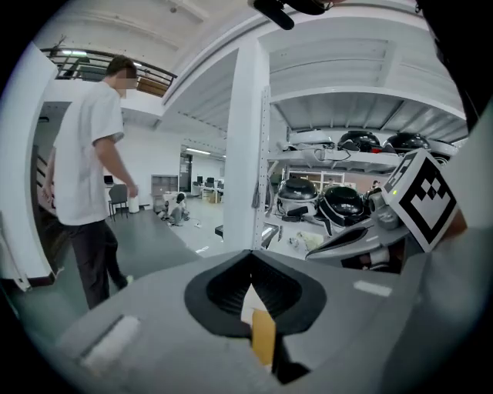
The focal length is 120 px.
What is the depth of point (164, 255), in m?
1.181
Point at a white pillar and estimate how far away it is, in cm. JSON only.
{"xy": [246, 147], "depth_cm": 71.3}
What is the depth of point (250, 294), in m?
0.570
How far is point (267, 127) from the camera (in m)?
0.742
